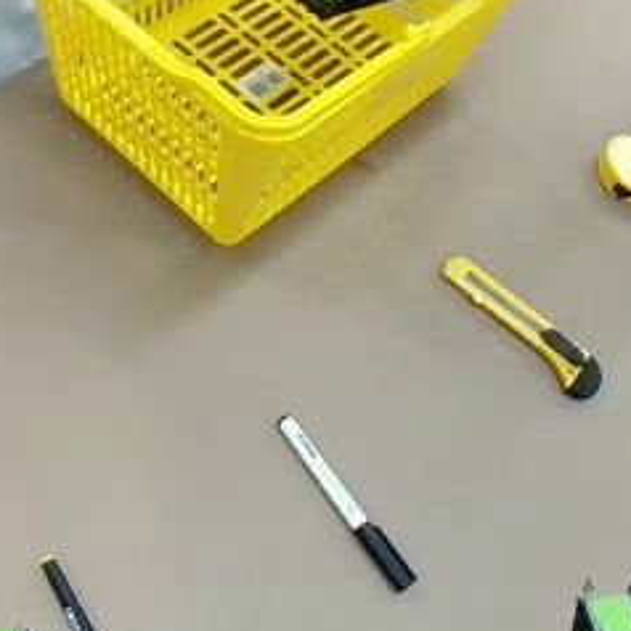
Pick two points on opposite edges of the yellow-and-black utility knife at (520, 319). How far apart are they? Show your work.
Actual size ≈ 14.6 cm
Endpoints: (456, 257), (596, 391)
Apparent size = √((596 - 456)² + (391 - 257)²) = 194 px
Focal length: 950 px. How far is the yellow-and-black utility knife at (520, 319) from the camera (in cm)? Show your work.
Depth = focal length · actual size / apparent size = 950 · 14.6 / 194 = 71.5 cm
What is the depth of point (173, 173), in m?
0.644
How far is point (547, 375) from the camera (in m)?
0.690
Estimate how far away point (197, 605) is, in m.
0.581
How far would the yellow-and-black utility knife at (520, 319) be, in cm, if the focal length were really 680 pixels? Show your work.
Depth = focal length · actual size / apparent size = 680 · 14.6 / 194 = 51.2 cm
